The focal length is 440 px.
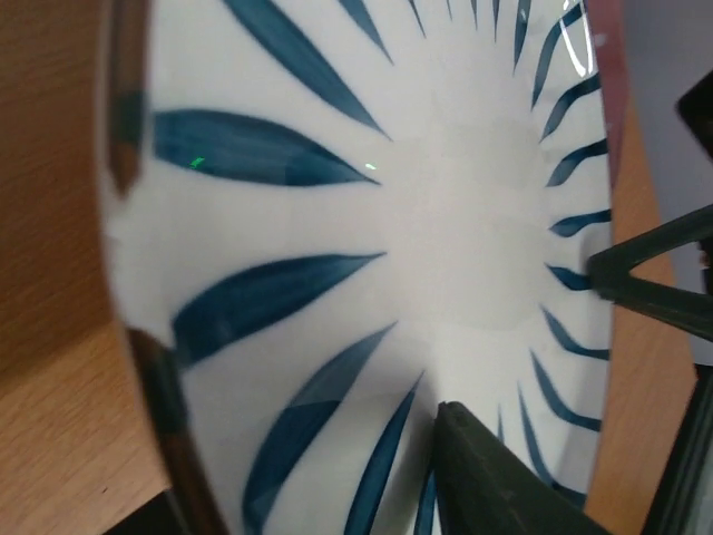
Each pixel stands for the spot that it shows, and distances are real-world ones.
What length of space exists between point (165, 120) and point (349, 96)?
0.054m

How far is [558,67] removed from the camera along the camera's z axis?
0.178 m

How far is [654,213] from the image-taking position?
37.9 centimetres

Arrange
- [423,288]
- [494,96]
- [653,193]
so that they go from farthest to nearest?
[653,193] > [494,96] > [423,288]

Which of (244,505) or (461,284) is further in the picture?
(461,284)

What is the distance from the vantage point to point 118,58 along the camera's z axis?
11.0cm

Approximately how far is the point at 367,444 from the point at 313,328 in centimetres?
3.3

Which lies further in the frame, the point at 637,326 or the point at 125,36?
the point at 637,326

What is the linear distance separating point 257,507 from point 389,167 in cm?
10.0

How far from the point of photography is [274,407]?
0.344 feet

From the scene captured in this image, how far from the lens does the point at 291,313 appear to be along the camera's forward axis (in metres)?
0.114

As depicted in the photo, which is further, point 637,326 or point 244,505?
point 637,326

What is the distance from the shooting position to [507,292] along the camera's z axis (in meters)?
0.160

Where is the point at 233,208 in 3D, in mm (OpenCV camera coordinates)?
(-31, -15, 112)

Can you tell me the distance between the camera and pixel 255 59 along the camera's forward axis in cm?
11.7

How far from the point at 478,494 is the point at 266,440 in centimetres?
5.2

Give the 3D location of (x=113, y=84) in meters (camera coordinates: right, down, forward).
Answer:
(-0.062, -0.048, 0.112)

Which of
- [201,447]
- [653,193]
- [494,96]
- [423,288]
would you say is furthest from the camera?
[653,193]

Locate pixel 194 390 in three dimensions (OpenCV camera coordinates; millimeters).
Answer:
(-35, 27, 97)

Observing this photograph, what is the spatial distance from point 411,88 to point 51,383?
0.436 ft

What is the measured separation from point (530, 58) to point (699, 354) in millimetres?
468

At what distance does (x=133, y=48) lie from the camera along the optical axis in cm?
10.8

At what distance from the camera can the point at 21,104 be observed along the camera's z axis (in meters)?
0.104
